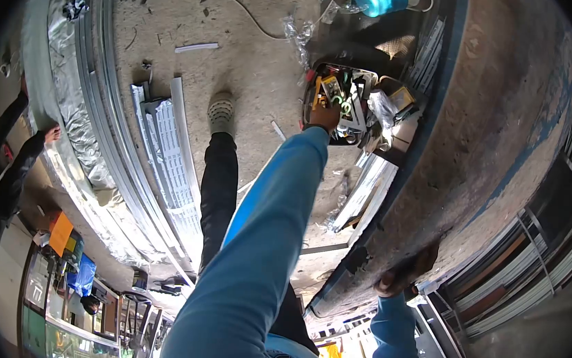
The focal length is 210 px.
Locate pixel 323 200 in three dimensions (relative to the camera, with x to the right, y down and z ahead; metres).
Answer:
(0.248, 0.144, 1.400)

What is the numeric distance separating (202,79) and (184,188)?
0.59 metres

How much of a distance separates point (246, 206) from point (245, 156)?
732 millimetres

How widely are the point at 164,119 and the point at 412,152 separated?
0.90 metres

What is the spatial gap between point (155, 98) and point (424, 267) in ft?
3.34

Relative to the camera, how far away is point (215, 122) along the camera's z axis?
2.651 ft

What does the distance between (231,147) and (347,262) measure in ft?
2.06

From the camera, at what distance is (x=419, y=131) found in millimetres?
174

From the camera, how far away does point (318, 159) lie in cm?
39.0

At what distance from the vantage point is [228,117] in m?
0.81

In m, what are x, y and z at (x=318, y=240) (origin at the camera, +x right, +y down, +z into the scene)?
(0.280, 0.521, 1.740)

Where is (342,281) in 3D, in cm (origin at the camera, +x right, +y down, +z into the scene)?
(11.4, 20.6, 38.3)

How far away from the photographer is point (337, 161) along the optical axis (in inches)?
44.80

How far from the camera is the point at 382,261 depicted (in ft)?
0.95

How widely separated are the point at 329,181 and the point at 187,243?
3.586ft

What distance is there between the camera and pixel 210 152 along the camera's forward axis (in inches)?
30.66

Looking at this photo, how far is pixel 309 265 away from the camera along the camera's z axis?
6.837 feet

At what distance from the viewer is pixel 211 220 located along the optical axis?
23.96 inches
